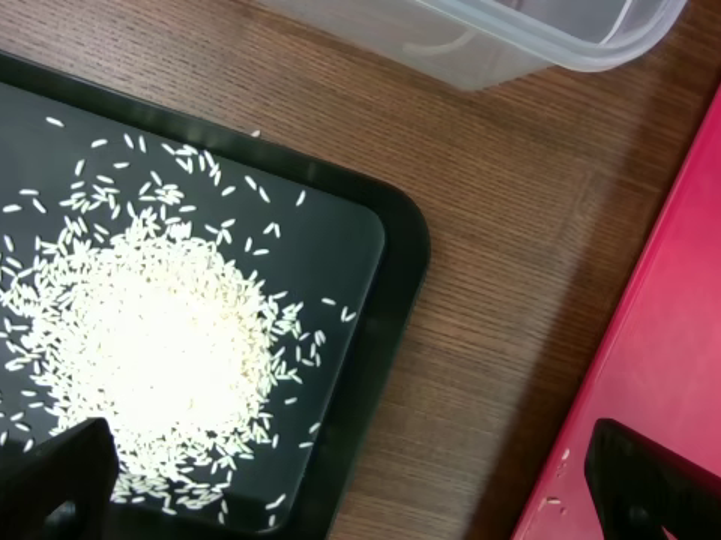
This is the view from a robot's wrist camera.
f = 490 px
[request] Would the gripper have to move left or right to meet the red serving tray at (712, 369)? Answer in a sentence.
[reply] To bring the tool in line with the red serving tray at (712, 369), nudge it right.
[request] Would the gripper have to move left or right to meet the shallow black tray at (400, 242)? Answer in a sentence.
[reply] To bring the tool in line with the shallow black tray at (400, 242), nudge it right.
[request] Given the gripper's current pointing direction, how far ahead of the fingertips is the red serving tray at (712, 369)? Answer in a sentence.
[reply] The along-axis distance from the fingertips to the red serving tray at (712, 369) works out to 125 mm.
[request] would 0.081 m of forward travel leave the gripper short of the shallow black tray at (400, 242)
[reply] yep
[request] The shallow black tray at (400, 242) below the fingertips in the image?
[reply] Nope.
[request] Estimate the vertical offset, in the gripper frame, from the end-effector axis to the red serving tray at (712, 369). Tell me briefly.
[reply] It's 78 mm down in the gripper's frame.
